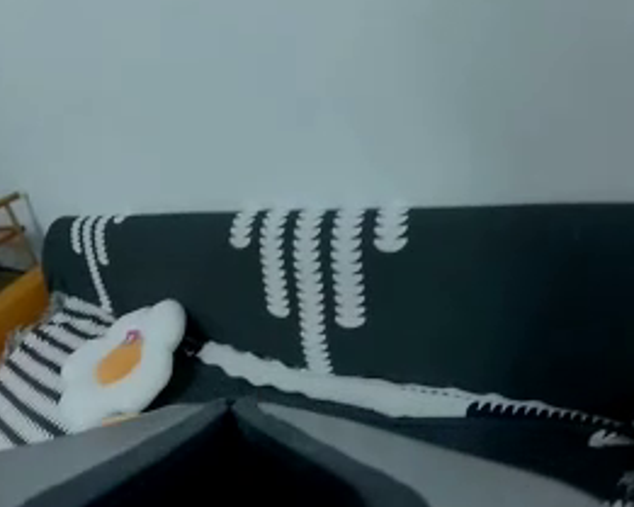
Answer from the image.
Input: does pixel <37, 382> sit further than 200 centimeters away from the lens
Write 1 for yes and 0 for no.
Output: 0
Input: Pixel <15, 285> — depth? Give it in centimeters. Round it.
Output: I'd estimate 88 centimeters.
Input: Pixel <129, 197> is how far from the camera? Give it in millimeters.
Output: The depth is 770 millimeters.
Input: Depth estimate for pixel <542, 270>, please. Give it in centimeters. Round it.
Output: Roughly 45 centimeters.
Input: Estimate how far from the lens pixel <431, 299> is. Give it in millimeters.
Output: Maybe 517 millimeters.
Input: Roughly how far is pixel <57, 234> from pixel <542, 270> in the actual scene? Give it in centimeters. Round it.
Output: Roughly 115 centimeters in a straight line.
